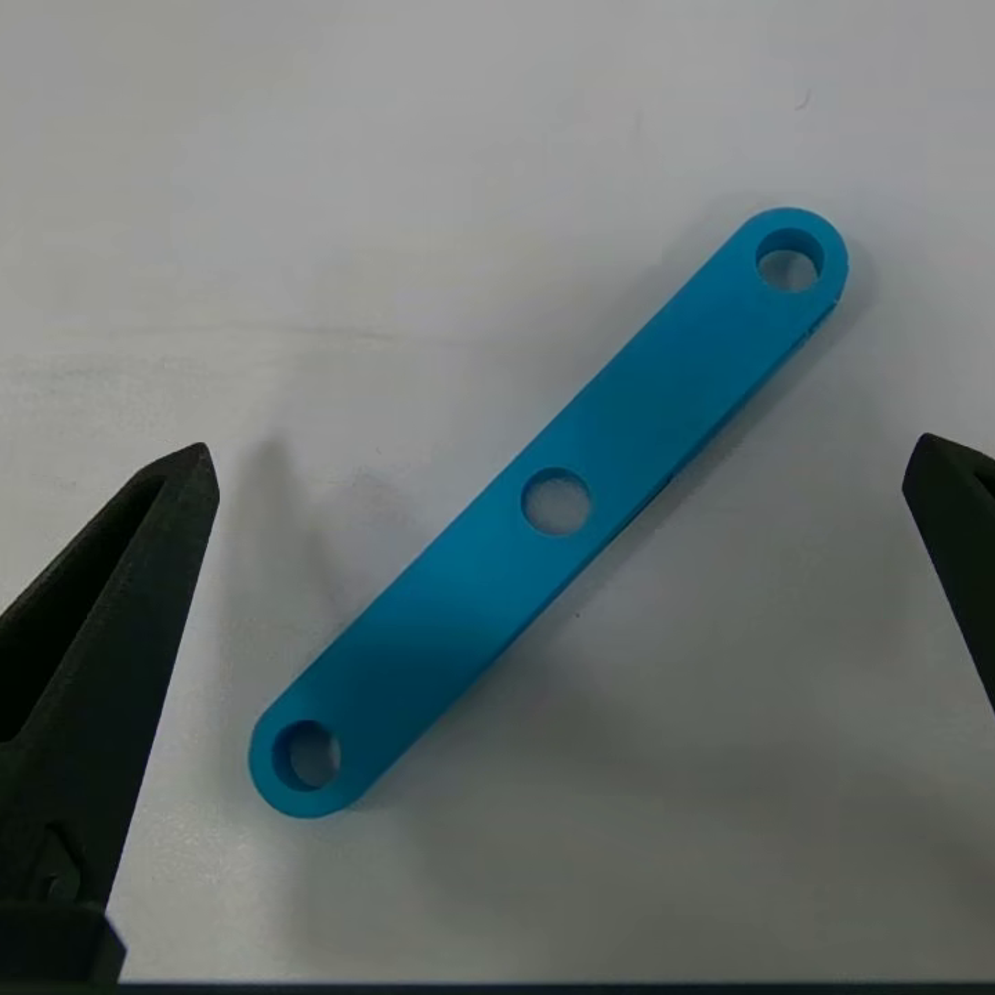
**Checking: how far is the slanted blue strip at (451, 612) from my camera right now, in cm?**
Approx. 13 centimeters

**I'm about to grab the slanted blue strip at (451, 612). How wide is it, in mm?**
Approx. 18 millimeters

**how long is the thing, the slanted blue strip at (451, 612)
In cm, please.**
Approx. 12 centimeters

